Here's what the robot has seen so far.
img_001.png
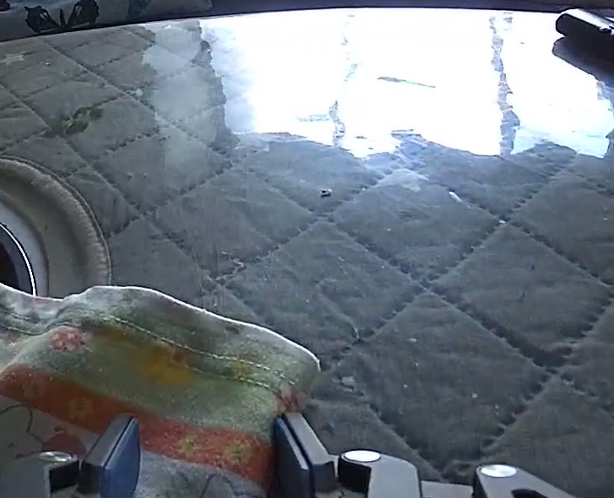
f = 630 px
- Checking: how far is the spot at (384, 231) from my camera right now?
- 24.7 centimeters.
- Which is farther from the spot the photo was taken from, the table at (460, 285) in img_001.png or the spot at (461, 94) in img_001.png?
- The spot at (461, 94) in img_001.png.
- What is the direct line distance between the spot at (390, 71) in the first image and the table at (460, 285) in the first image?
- 17.9 centimeters.
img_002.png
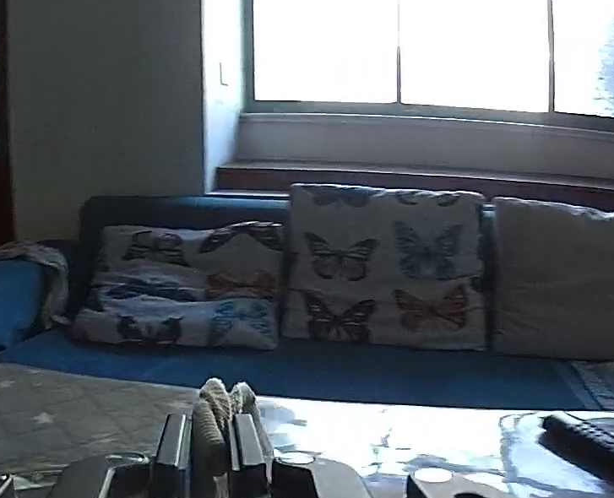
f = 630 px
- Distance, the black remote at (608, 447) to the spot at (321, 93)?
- 242.4 centimeters.
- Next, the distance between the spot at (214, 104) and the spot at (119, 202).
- 51.0 centimeters.
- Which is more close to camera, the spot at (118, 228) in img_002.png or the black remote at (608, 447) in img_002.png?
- The black remote at (608, 447) in img_002.png.
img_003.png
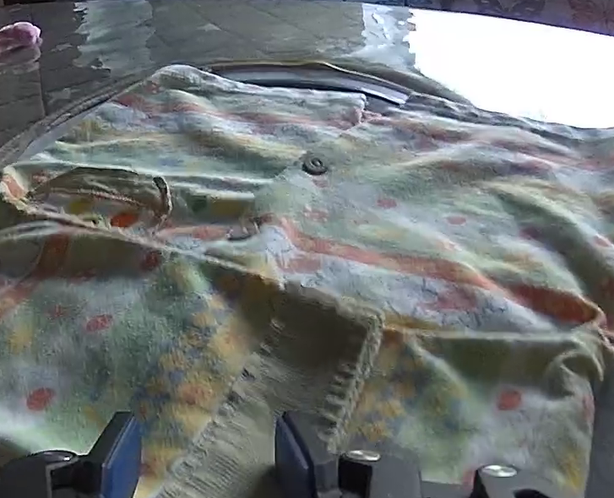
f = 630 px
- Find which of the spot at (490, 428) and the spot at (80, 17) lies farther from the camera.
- The spot at (80, 17).
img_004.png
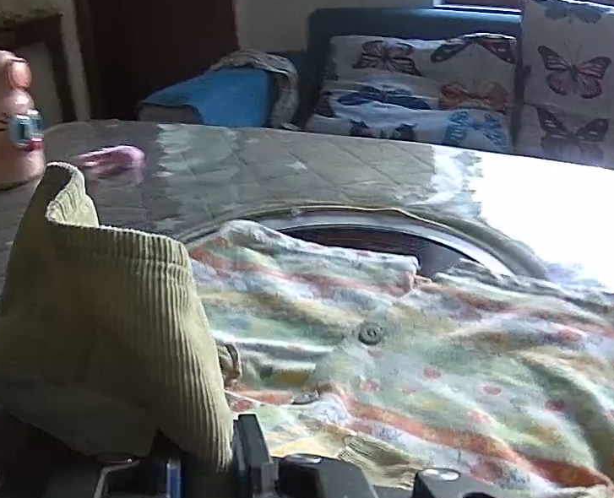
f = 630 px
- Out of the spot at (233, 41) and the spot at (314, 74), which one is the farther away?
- The spot at (233, 41).
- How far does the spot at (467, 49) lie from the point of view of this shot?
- 179.7 centimeters.
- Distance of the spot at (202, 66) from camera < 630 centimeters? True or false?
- True.
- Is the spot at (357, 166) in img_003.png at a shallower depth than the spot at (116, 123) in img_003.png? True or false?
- True.
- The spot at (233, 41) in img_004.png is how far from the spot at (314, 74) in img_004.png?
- 50.0 centimeters.
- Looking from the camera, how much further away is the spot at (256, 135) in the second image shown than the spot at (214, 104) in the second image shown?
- 43.4 centimeters.
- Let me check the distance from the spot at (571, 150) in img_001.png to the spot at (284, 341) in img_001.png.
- 18.9 centimeters.
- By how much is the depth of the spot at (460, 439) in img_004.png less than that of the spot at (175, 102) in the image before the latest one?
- 16.1 centimeters.
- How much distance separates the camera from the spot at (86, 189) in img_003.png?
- 30.6 centimeters.
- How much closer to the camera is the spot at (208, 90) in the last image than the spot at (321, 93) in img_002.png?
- 110.2 centimeters.
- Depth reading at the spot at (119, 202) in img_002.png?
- 208.0 centimeters.
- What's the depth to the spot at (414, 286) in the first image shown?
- 22.3 centimeters.
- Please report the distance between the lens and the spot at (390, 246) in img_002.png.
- 185.6 centimeters.
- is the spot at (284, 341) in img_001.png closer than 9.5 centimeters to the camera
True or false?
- False.
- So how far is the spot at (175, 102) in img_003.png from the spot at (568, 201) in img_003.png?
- 25.0 centimeters.
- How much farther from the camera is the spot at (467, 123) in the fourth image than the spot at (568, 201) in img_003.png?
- 142.6 centimeters.
